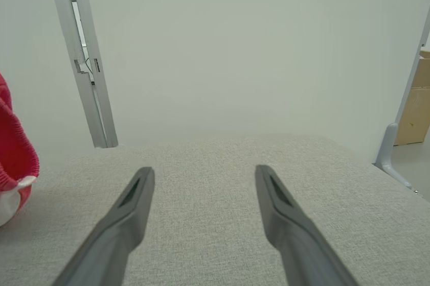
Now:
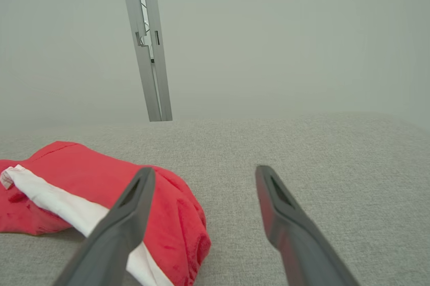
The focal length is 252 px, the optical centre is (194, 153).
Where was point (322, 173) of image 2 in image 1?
[244, 193]
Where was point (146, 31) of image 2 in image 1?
[85, 59]
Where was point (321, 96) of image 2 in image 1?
[257, 116]
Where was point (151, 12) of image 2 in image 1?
[89, 40]
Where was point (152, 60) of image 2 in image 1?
[93, 83]
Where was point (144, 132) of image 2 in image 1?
[78, 162]
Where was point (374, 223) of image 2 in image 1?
hidden
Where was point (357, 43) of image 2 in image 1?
[283, 69]
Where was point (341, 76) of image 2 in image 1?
[273, 98]
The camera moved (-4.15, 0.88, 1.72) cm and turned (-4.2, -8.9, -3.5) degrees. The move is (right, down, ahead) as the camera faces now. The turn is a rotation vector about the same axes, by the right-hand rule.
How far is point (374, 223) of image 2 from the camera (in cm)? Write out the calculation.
In image 1: hidden, so can't triangulate
Depth by eye: about 23.6 cm
